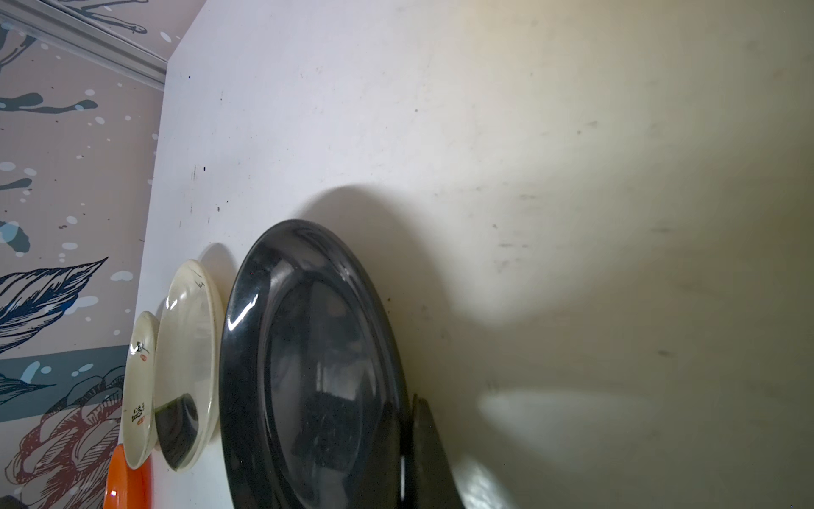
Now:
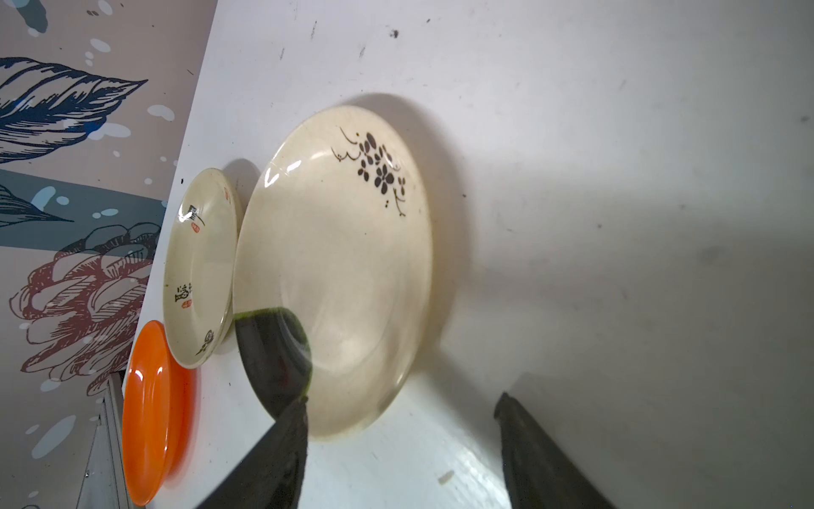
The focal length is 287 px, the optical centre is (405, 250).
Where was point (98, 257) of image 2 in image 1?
[79, 409]
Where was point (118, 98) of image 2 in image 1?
[86, 277]
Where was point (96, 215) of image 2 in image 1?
[74, 374]
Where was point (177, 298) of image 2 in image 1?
[133, 418]
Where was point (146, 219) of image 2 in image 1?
[118, 364]
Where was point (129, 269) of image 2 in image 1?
[107, 412]
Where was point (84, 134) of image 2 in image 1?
[61, 312]
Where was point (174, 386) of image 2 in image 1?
[132, 488]
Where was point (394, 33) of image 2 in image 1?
[217, 208]
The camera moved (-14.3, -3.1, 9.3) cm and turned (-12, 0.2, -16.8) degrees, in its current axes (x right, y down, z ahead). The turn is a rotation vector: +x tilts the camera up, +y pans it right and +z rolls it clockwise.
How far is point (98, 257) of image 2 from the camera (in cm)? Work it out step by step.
Same point in image 1: (79, 409)
Lens distortion: small, but non-square pixels can throw off triangulation
Estimated depth ≈ 39.1 cm
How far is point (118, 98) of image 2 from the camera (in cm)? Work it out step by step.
Same point in image 1: (86, 277)
Lens distortion: small, but non-square pixels can throw off triangulation
Estimated depth ≈ 35.3 cm
